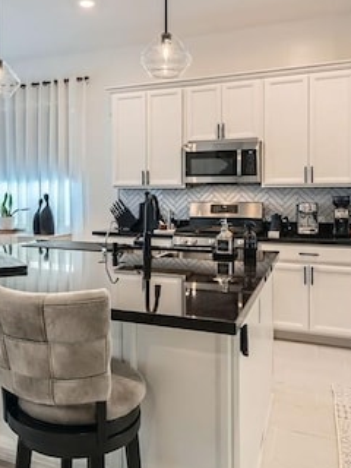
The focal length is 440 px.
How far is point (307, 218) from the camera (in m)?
4.11
